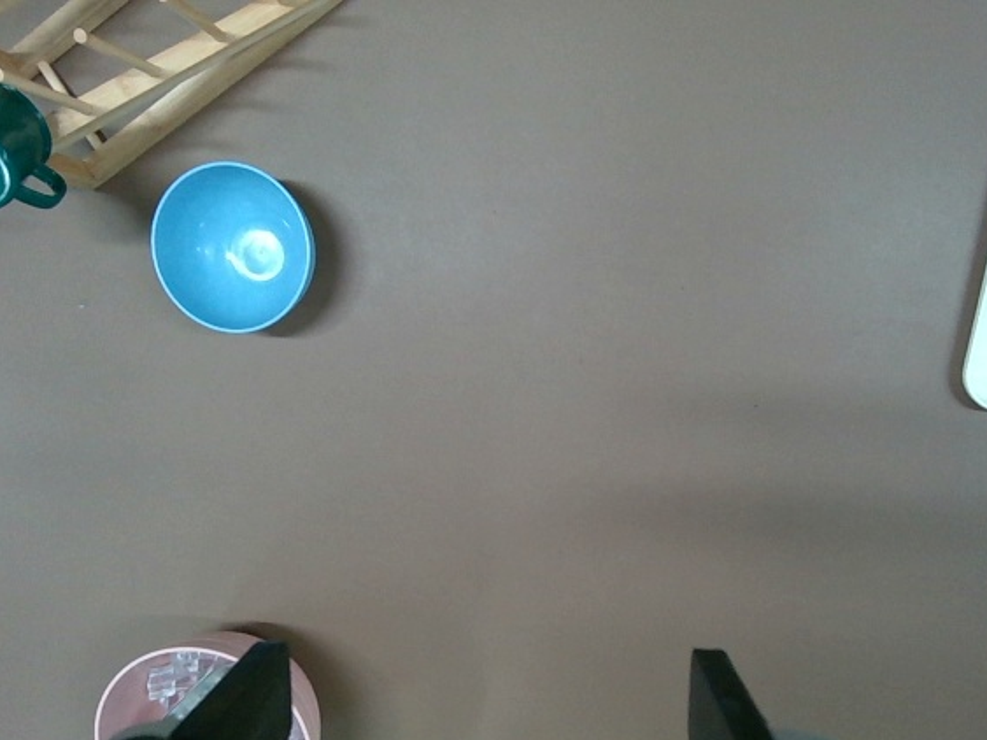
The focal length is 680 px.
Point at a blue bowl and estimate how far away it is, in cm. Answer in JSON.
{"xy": [232, 232], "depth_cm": 58.1}
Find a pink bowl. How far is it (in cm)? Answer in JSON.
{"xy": [127, 705], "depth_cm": 62.1}
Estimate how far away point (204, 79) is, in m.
0.557
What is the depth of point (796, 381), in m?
0.589
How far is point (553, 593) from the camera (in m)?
0.638
